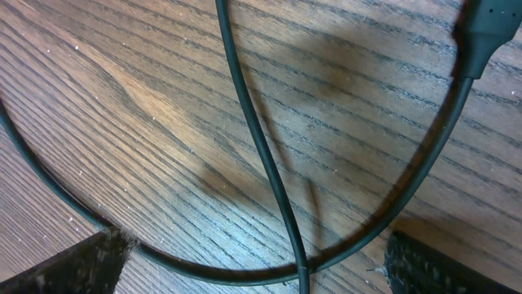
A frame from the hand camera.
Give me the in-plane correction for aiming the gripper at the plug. It needs 65 millimetres right and 73 millimetres up.
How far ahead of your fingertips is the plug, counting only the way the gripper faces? Something like 10 millimetres.
